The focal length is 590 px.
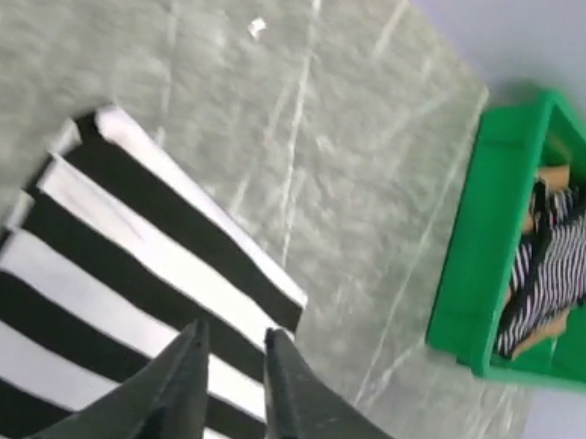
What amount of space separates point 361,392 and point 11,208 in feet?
1.01

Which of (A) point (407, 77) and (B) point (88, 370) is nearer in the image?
(B) point (88, 370)

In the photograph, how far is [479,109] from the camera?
0.54 m

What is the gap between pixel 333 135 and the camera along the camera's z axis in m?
0.40

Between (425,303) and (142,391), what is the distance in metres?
0.44

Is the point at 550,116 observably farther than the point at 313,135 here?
Yes

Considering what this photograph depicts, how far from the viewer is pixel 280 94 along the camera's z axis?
35.6 centimetres

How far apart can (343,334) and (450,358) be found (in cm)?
18.2

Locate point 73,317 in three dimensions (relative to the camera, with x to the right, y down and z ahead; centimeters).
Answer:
(-10.1, 4.5, 26.5)

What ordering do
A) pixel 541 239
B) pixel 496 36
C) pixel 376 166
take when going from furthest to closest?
pixel 541 239 > pixel 496 36 > pixel 376 166

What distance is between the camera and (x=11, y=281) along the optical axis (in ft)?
0.80

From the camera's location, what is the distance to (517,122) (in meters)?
0.51

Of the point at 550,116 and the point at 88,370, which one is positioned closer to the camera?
the point at 88,370

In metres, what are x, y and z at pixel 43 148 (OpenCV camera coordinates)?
(-0.108, -0.031, 0.252)

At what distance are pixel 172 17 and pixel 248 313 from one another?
16.5cm

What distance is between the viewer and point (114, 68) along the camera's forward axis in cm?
27.3

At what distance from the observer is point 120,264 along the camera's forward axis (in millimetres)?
282

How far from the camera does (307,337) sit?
400 millimetres

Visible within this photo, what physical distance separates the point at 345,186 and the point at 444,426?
11.88 inches

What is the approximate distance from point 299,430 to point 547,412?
2.601 ft

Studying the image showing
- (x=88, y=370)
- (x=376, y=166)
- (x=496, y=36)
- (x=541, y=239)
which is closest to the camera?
(x=88, y=370)

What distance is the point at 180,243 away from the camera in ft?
1.00

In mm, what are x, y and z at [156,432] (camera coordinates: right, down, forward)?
(-19, 29, 78)
